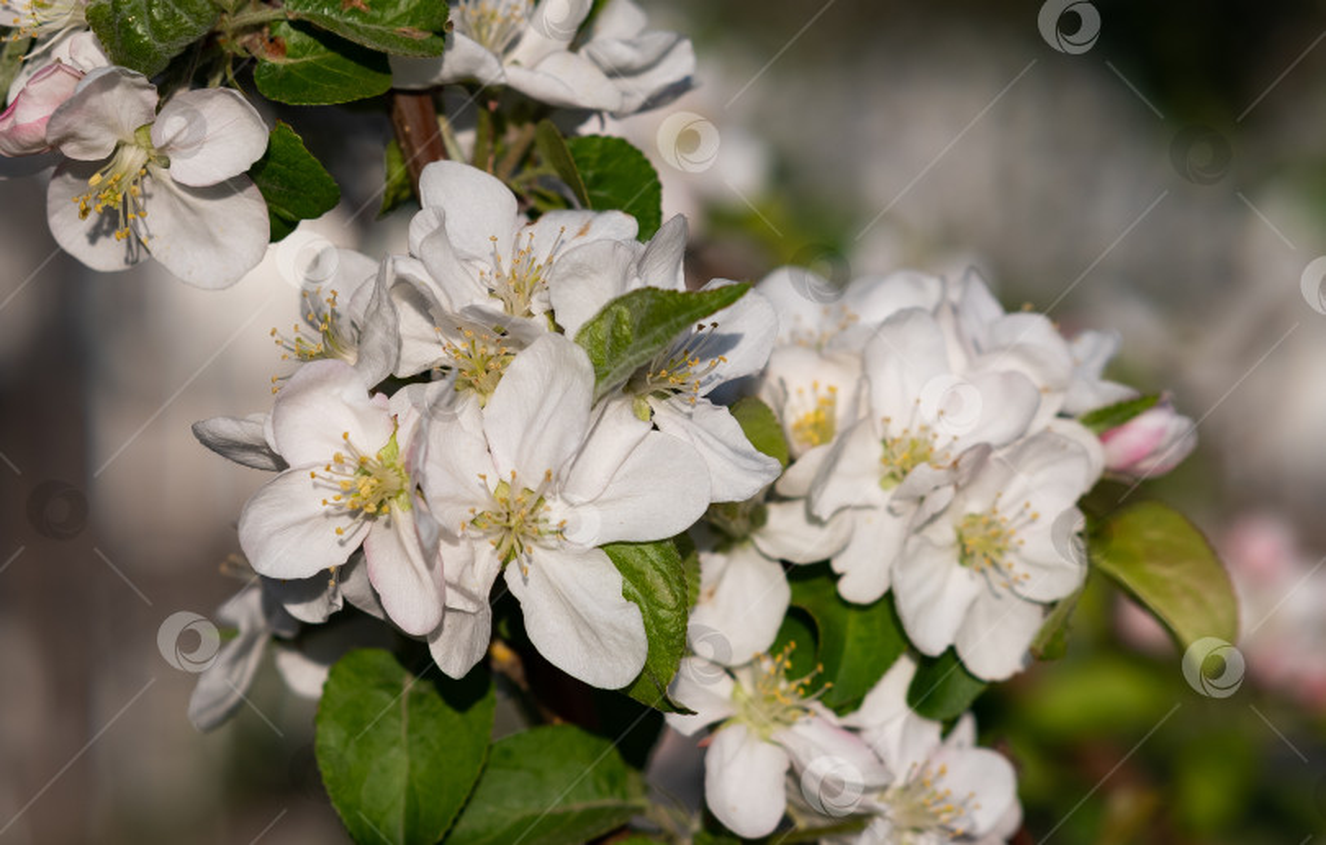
Measure the pink tinged petal located at <580, 614> to the bright white flower located at <559, 505>, straight line. Use cm.
Answer:
Around 1.4 centimetres
What's the range from the camera to the green leaf located at <644, 328>? Use cm.
Answer:
Around 21.5 centimetres
Of the group of yellow stamens located at <365, 480> and the brown branch located at <416, 131>, which sits deeper in the scene?
Answer:
The brown branch
Can you tell how far the surface at <927, 447> is from the camera? Use cm.
Answer:
Around 26.6 centimetres
Tell me how far into the scene the surface at <850, 608> sits, measured from the camera. Use cm.
Answer:
Around 26.5 centimetres
